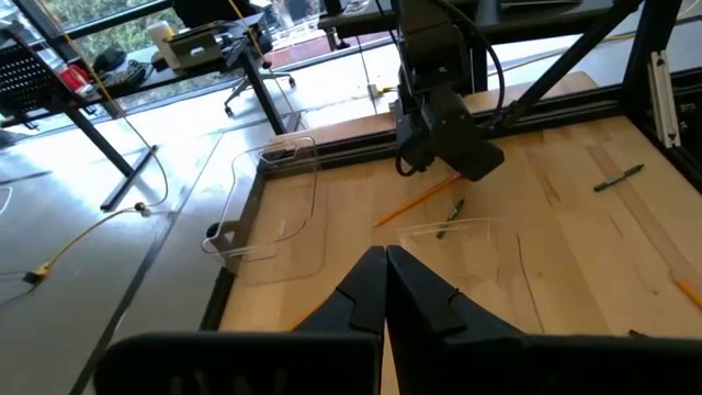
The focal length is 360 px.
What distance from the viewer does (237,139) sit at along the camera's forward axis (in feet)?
10.073

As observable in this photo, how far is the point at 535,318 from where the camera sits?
432 mm

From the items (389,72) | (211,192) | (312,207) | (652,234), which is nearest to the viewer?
(652,234)

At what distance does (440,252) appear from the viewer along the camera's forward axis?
540 millimetres

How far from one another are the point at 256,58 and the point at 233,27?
0.213 m

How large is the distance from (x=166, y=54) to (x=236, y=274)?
1809mm

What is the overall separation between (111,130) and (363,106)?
116.96 inches

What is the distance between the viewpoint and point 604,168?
566mm

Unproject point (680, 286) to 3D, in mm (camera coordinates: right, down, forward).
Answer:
(382, 99, 411)

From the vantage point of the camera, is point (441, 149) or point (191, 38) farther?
point (191, 38)

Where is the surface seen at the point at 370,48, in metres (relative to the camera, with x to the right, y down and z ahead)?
(0.150, -1.433, 3.315)

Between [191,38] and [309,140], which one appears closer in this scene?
[309,140]

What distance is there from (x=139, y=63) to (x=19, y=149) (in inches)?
142.42

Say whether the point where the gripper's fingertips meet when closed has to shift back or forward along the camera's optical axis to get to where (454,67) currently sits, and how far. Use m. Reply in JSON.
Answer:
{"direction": "forward", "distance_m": 0.356}

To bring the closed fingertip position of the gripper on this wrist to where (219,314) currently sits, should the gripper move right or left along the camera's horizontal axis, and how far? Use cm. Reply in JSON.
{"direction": "left", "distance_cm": 22.6}

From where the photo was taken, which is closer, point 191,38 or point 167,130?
point 191,38

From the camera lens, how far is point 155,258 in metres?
2.252

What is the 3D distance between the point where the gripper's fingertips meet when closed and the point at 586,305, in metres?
0.430

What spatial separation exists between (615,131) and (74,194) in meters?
3.953

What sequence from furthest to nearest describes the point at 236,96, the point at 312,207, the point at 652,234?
1. the point at 236,96
2. the point at 312,207
3. the point at 652,234

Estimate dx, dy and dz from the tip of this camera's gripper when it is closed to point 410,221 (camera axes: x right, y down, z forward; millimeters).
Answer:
(86, 13, 493)

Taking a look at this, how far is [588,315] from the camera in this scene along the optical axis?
41.8 cm

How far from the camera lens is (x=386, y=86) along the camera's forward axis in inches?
110.15

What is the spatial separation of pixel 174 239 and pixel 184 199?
423 mm

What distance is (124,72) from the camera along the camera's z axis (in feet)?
7.126

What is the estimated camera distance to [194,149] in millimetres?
3177

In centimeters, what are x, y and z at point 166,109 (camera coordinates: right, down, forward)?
(-213.4, -105.3, 400.6)
